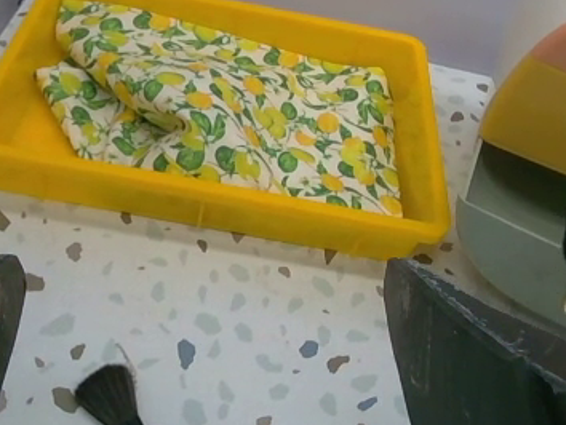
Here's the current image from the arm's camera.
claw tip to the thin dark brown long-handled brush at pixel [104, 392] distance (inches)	11.2
